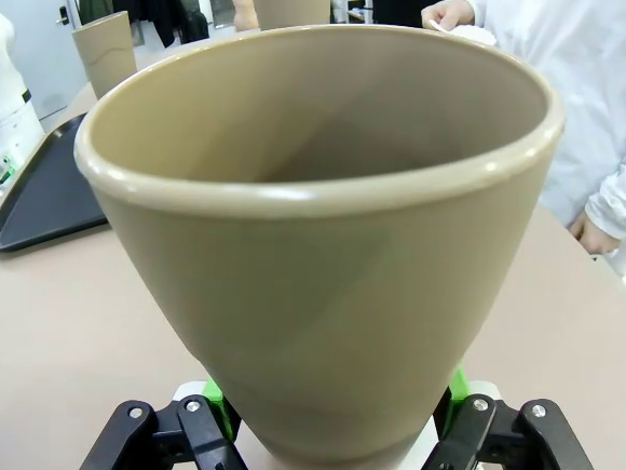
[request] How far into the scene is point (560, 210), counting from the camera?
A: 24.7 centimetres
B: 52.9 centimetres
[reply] B
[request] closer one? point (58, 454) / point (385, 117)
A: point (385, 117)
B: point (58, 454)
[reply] A
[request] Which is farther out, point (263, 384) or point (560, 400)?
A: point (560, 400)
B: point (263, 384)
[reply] A
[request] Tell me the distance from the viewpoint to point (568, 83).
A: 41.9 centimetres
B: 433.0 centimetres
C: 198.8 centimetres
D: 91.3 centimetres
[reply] A
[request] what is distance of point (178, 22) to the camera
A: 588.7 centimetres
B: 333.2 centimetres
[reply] B
